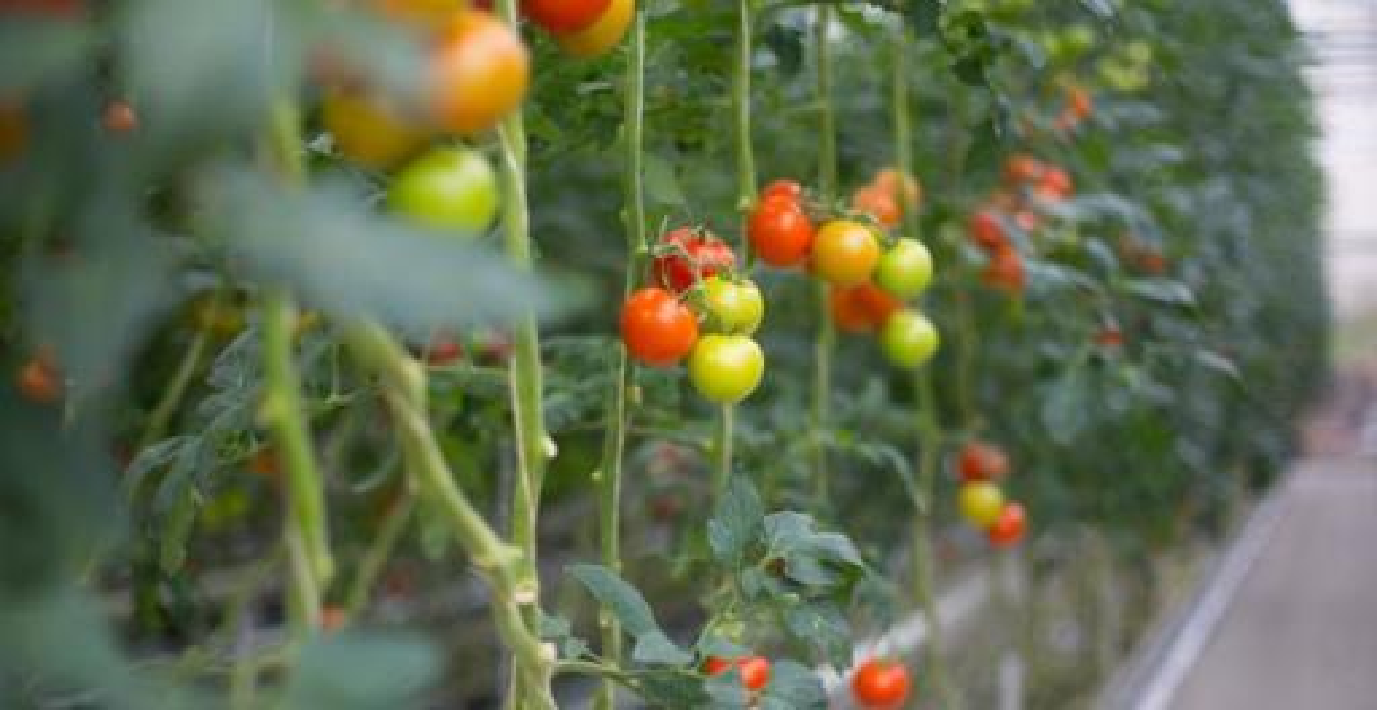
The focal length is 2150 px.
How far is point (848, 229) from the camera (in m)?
1.858
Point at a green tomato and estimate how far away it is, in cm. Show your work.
Pixel: (447, 192)
Edge pixels: (391, 189), (496, 192)
Apparent size = sqrt((496 - 391)**2 + (192 - 189)**2) = 105 px
Physical size ~ 5.6 cm
Depth = focal length * physical size / apparent size = 2150 * 5.6 / 105 = 114.7 cm
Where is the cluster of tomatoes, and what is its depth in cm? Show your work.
Pixel: (1015, 213)
Edge pixels: (985, 283), (1039, 162)
Apparent size = sqrt((1039 - 985)**2 + (283 - 162)**2) = 133 px
Physical size ~ 17.0 cm
Depth = focal length * physical size / apparent size = 2150 * 17.0 / 133 = 274.8 cm
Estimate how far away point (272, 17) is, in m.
1.037
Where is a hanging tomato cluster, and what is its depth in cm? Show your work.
Pixel: (988, 493)
Edge pixels: (969, 442), (1007, 544)
Apparent size = sqrt((1007 - 969)**2 + (544 - 442)**2) = 109 px
Physical size ~ 13.0 cm
Depth = focal length * physical size / apparent size = 2150 * 13.0 / 109 = 256.4 cm
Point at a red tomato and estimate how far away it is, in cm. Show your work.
Pixel: (692, 259)
Edge pixels: (654, 267), (730, 248)
Apparent size = sqrt((730 - 654)**2 + (267 - 248)**2) = 78 px
Physical size ~ 6.0 cm
Depth = focal length * physical size / apparent size = 2150 * 6.0 / 78 = 165.4 cm
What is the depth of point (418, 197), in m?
1.150
